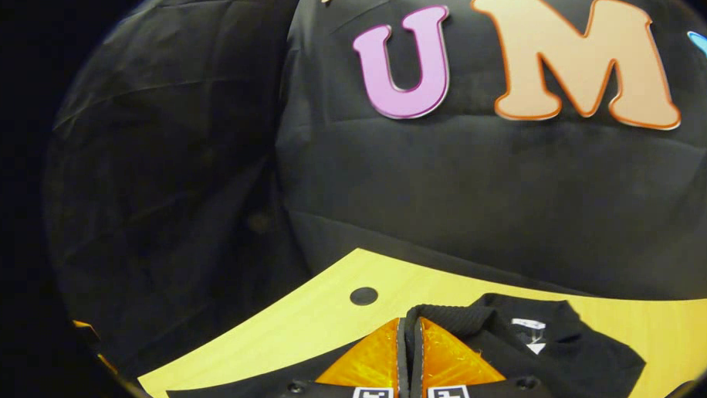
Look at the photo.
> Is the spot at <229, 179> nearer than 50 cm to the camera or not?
No.
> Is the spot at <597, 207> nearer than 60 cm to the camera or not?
Yes.
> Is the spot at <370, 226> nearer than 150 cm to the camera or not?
Yes.
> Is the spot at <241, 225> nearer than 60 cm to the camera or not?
No.
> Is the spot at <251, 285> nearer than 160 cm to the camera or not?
Yes.
